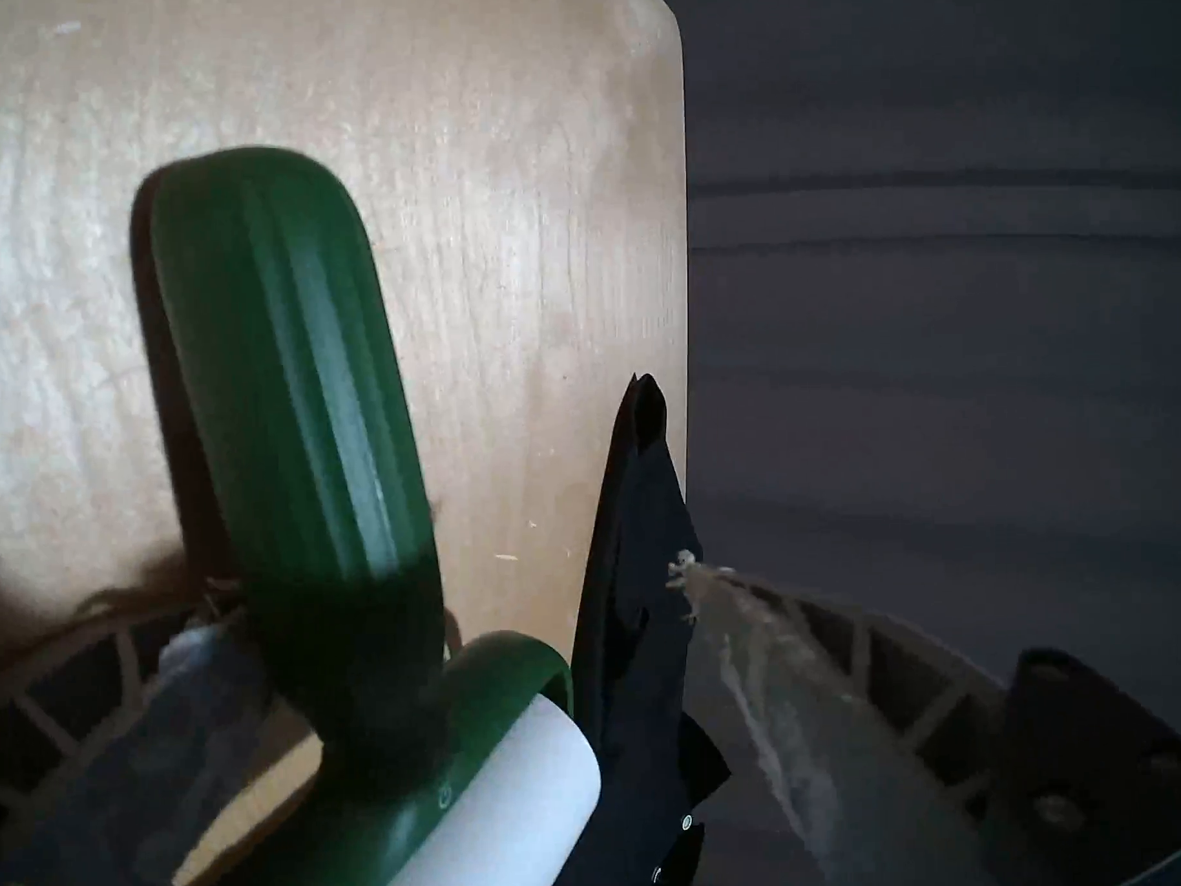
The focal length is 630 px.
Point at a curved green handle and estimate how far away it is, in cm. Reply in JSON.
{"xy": [272, 302], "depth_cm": 8.0}
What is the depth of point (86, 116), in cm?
7.9
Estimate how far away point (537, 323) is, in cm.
20.4
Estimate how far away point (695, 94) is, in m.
0.85
